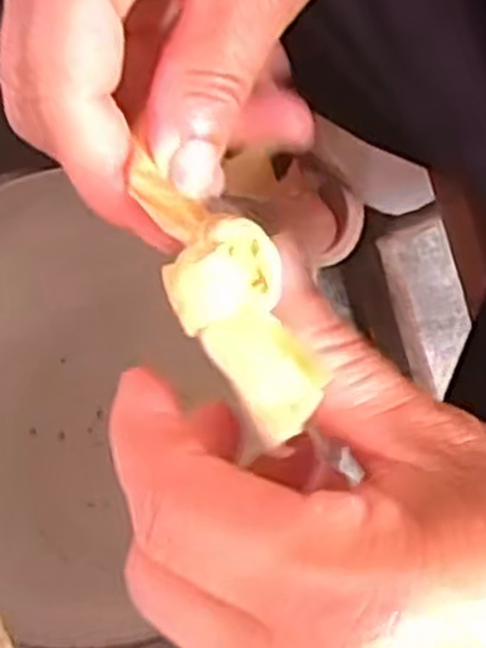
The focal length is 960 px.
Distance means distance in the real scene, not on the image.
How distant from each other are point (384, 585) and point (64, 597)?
0.63 meters

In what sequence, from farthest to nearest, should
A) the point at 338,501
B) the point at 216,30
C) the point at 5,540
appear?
the point at 5,540, the point at 216,30, the point at 338,501

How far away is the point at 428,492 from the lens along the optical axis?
0.578 feet

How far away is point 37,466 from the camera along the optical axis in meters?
0.75

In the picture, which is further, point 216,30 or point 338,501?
point 216,30

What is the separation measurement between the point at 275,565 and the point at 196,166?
0.313 ft

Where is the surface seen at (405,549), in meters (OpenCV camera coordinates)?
(0.027, 0.037, 0.159)

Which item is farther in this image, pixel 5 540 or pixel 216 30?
pixel 5 540

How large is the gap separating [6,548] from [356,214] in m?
0.37

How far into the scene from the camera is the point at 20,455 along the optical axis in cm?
74.7

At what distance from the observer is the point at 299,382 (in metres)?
0.18

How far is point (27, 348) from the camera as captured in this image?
0.74m

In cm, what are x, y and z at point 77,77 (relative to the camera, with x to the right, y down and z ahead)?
(-3.5, -5.2, 20.0)

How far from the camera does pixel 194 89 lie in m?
0.21

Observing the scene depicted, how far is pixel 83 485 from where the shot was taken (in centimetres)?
76.3

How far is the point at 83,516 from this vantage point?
0.76 meters

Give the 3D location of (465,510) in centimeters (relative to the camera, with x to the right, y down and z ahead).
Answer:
(3.9, 3.3, 17.2)

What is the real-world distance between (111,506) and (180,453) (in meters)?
0.60

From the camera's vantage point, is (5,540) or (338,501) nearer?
(338,501)

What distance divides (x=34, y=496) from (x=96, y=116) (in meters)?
0.59

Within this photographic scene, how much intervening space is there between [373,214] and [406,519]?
582mm

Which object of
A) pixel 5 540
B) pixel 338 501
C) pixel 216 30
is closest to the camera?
pixel 338 501

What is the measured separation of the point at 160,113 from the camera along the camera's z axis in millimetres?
211
